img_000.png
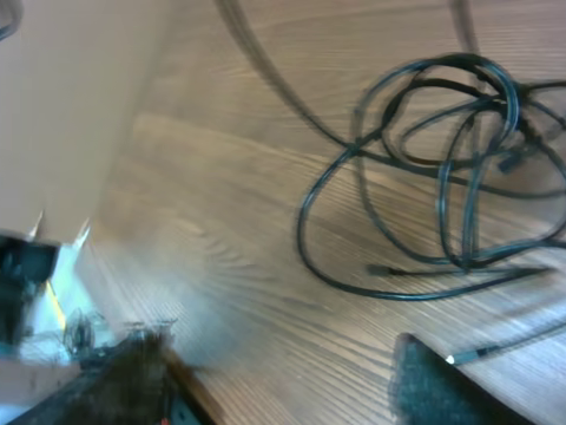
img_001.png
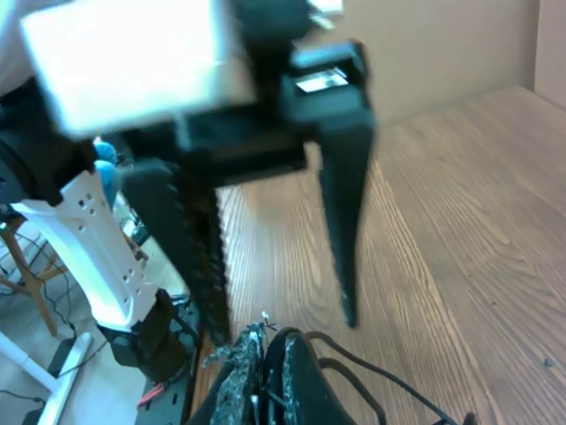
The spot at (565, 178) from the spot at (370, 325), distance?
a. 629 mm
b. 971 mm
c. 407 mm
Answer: c. 407 mm
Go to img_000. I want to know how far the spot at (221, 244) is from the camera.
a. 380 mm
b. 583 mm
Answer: b. 583 mm
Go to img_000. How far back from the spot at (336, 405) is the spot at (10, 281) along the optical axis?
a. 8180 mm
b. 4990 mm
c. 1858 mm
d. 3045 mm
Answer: d. 3045 mm
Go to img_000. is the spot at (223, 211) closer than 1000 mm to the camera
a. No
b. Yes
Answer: b. Yes
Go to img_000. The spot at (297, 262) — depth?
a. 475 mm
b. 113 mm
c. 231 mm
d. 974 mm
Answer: a. 475 mm
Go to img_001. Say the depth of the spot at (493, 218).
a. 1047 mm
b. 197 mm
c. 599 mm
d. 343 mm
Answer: c. 599 mm
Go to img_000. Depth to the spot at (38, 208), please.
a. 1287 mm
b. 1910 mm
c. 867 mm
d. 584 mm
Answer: c. 867 mm
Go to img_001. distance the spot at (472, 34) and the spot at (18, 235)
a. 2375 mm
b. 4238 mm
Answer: a. 2375 mm
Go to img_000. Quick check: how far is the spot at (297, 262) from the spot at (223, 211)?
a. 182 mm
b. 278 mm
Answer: a. 182 mm
